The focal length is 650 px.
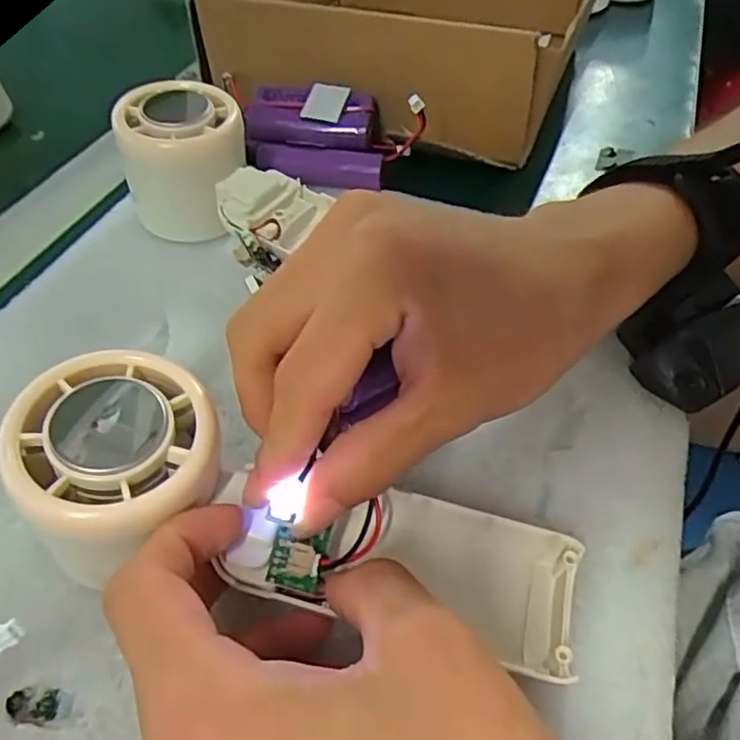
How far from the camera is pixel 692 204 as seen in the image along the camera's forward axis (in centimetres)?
23.1

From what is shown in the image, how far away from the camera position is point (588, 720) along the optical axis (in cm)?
17.8

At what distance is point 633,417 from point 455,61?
0.206m

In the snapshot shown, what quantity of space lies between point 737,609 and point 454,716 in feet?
0.817

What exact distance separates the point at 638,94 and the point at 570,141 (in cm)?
8.3

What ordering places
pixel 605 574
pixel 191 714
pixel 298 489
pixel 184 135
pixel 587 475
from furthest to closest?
pixel 184 135 > pixel 587 475 > pixel 605 574 > pixel 298 489 > pixel 191 714

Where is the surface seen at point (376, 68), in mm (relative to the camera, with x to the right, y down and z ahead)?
(4, -160, 345)

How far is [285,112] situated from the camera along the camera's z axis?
1.146ft

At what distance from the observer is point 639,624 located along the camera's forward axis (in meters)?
0.194

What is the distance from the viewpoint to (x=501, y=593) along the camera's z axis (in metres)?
0.196

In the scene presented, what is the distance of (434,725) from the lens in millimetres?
119

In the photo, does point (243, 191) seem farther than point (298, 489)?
Yes

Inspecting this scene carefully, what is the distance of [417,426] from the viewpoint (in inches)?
6.94

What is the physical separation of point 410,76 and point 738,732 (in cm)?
34.0

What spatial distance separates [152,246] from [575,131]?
0.881 feet

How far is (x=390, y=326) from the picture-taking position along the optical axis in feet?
0.531

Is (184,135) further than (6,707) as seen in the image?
Yes

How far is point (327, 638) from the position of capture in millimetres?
182

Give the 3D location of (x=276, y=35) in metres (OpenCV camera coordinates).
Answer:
(-0.053, -0.188, 0.365)

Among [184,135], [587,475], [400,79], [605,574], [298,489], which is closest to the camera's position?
[298,489]

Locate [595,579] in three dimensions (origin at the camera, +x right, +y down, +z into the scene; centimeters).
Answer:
(7.0, 6.5, 20.2)

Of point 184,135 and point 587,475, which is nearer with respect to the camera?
point 587,475

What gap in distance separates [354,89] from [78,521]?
0.281 metres
